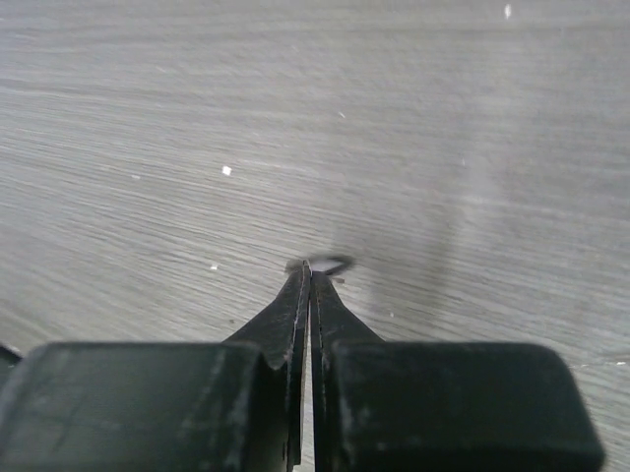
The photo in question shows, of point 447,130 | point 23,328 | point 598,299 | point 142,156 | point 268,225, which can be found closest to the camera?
point 598,299

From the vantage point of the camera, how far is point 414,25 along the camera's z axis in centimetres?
19.9

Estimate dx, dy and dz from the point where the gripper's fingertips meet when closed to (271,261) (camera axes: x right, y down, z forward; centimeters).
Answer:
(-2.4, -0.3, 8.0)

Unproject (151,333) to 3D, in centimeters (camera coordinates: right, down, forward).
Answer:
(-11.5, 6.8, 26.7)

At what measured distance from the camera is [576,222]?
169mm

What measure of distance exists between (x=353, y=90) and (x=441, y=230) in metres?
0.09

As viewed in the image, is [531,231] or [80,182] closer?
[531,231]

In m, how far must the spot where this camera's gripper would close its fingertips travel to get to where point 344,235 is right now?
0.07

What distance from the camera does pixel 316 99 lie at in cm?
22.1

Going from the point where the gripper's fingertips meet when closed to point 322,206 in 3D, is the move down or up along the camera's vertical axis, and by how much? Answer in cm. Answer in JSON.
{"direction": "up", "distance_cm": 3.4}

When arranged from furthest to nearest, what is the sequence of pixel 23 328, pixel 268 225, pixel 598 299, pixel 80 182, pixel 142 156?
pixel 23 328 > pixel 80 182 > pixel 142 156 > pixel 268 225 > pixel 598 299

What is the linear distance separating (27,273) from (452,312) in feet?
1.13

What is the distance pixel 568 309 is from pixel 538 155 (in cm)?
7.0

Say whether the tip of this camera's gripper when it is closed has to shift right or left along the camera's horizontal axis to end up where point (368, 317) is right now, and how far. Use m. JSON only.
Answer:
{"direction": "right", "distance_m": 0.031}

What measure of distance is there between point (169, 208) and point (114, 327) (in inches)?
3.97

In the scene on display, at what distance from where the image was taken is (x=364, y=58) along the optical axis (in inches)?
8.24

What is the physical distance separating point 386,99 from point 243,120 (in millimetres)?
90

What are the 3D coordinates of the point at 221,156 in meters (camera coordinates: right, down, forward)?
(-0.060, -0.050, 0.246)

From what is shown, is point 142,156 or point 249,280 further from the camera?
point 142,156

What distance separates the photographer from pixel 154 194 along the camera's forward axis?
0.27 meters

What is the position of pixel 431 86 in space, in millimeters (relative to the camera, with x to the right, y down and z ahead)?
(58, -76, 195)

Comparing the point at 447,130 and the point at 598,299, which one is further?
the point at 447,130

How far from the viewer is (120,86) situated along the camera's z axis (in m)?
0.29

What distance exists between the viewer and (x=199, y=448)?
0.096ft

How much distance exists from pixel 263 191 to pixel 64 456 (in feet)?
0.69

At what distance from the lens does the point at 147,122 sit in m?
0.27

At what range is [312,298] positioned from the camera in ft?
0.37
